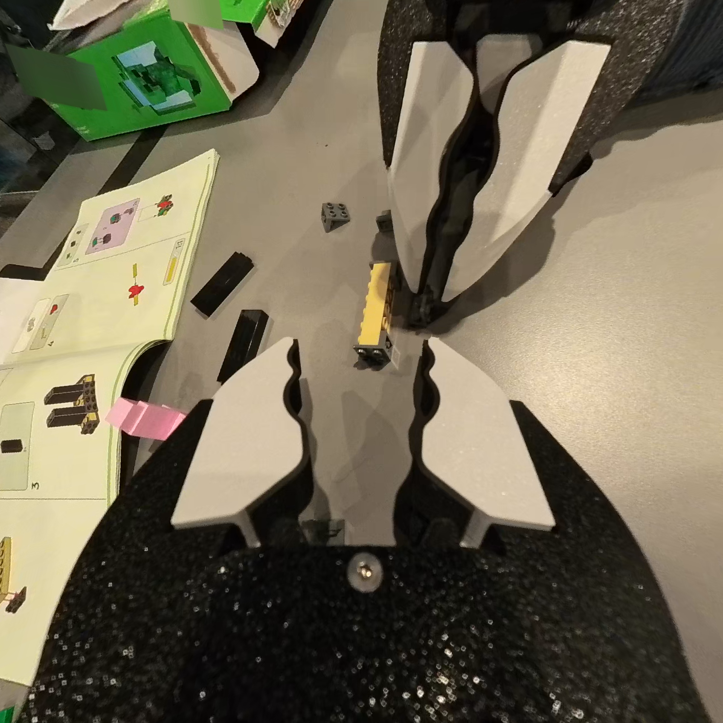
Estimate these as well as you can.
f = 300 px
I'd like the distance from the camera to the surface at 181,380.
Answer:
Roughly 199 millimetres.
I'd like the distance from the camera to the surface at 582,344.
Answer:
Roughly 134 millimetres.
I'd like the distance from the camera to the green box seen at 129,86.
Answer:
Roughly 319 millimetres.
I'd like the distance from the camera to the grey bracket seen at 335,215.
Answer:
Roughly 204 millimetres.
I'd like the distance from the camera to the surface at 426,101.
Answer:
Roughly 117 millimetres.
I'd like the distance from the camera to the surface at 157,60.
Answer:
Roughly 288 millimetres.
